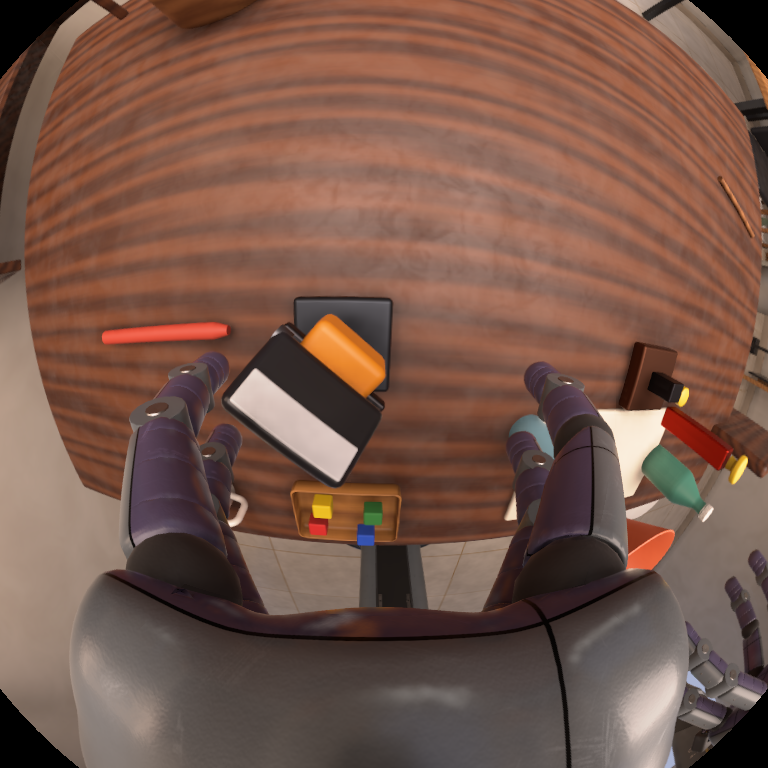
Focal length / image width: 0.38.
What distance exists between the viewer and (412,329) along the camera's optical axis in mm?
335

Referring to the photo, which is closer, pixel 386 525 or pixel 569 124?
pixel 569 124

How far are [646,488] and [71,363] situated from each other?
1254 mm

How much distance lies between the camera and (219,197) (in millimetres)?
264

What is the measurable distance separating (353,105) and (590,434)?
38.0 centimetres

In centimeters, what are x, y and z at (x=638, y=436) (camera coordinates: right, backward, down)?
(47.0, -39.7, 9.7)

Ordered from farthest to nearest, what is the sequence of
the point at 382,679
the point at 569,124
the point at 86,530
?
the point at 86,530, the point at 569,124, the point at 382,679

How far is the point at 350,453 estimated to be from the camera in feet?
0.694

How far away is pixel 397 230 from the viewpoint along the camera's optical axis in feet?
0.957

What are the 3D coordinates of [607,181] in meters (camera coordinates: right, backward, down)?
(0.307, -0.254, -0.278)

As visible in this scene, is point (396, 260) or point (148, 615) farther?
point (396, 260)

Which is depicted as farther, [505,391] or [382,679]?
[505,391]

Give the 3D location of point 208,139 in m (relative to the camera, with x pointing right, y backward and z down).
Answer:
(-0.218, -0.230, -0.304)

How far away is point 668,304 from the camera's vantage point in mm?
317

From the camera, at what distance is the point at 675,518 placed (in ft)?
6.099

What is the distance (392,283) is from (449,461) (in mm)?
255

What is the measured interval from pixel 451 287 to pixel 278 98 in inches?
12.70

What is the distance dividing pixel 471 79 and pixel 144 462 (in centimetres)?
45.2

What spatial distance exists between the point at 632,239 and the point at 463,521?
0.528 metres

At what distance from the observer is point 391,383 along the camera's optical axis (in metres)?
0.359

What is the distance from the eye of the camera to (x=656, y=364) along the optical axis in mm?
327

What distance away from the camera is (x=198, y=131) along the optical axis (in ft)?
0.732

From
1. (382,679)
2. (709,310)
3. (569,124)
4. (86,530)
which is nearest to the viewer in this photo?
(382,679)
